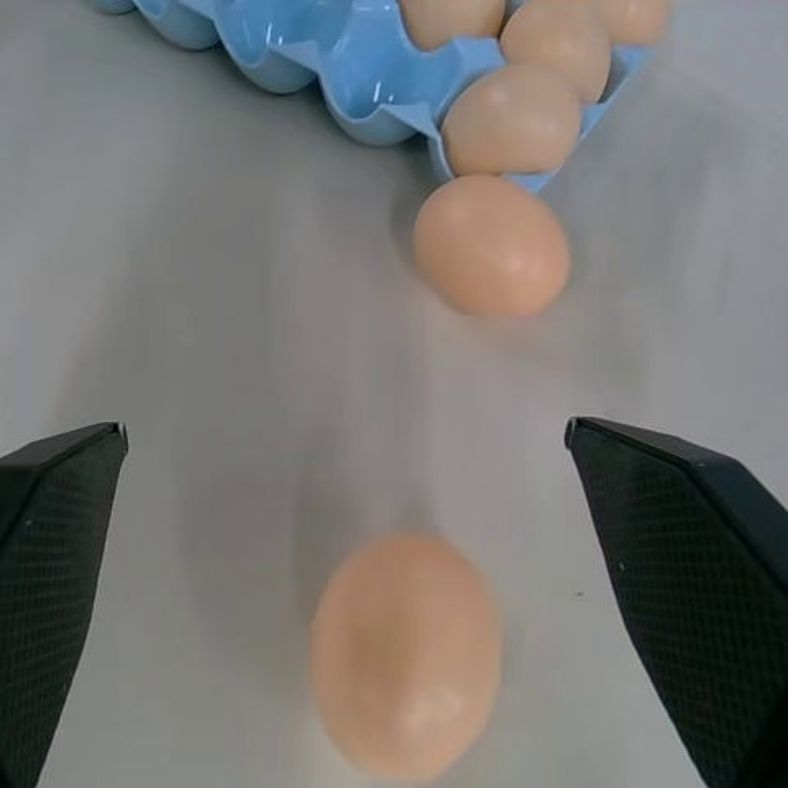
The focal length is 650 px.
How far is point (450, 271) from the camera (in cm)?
20.5
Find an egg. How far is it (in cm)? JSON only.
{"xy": [406, 673], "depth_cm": 12.4}
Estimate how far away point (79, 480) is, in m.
0.083
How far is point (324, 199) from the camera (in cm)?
24.2
